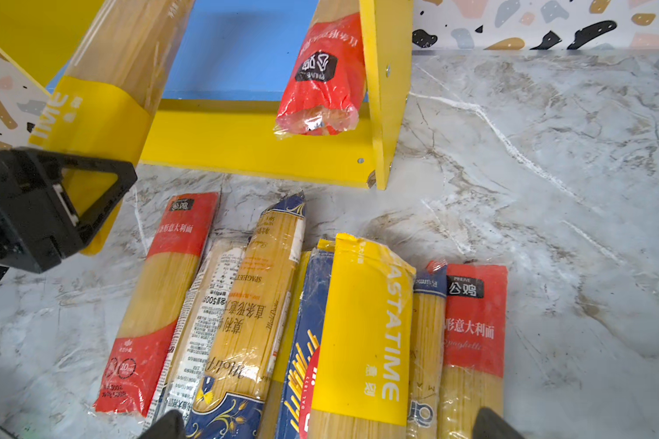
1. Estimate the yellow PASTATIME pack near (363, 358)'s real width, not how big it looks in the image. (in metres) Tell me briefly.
About 0.077 m, judging by the image.
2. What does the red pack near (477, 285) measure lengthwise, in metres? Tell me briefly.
Maybe 0.097 m.
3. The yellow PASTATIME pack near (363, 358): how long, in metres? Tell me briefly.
Looks like 0.144 m.
